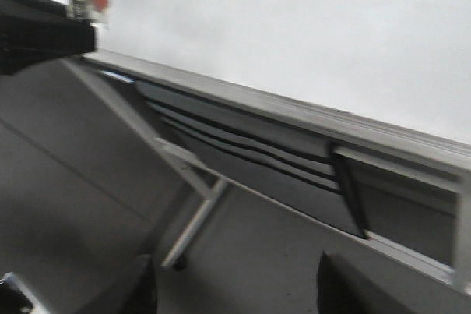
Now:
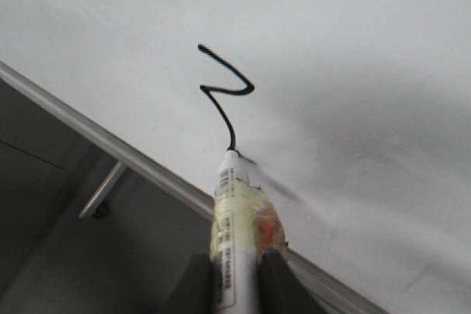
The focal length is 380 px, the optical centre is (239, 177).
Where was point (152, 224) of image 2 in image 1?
[228, 272]
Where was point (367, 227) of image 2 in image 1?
out of view
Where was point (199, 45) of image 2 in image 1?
out of view
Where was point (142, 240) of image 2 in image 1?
[219, 288]
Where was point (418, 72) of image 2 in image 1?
out of view
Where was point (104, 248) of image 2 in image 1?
[183, 297]
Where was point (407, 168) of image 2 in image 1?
out of view
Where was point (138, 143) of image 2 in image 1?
[294, 87]
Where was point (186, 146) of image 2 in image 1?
[340, 69]
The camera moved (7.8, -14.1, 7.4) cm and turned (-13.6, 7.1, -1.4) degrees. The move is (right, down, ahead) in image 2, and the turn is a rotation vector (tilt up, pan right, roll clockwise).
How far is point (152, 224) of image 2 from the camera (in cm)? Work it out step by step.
Same point in image 1: (228, 272)
Lens distortion: small
Corrected for the turn = (228, 272) rotated by (13.6, -7.1, 1.4) degrees = (180, 179)
Parallax in y = 179 - 224 = -45 px
Pixels from centre = 179 - 177 = 2 px
Depth = (focal length × move down - pixels from centre × move ahead) / parallax = (380 × (-14.1) - 2 × 7.4) / (-45) = (-5358 - 14.8) / (-45) = -5372.8 / (-45) = 119.4 cm
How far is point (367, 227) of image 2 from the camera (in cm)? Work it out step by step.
Same point in image 1: out of view, so can't triangulate
Depth ≈ 16.4 cm
